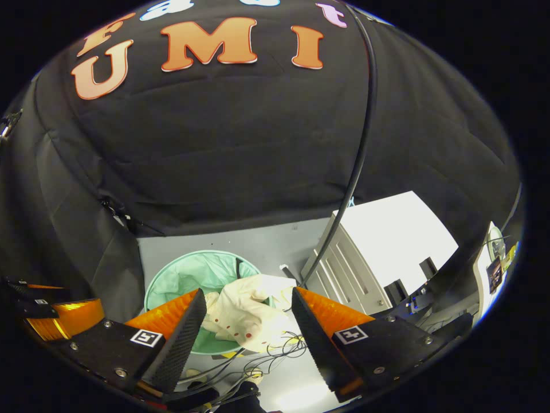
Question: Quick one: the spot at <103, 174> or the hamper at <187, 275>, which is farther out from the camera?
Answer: My answer is the spot at <103, 174>.

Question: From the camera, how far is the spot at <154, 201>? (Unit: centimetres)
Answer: 85.4 cm from the camera.

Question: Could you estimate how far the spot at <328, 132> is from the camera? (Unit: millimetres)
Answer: Its depth is about 850 mm.

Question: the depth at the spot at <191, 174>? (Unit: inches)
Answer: 32.1 in.

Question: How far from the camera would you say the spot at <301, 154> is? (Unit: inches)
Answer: I'd say 35.9 in.

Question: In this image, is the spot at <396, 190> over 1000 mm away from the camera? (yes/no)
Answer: yes

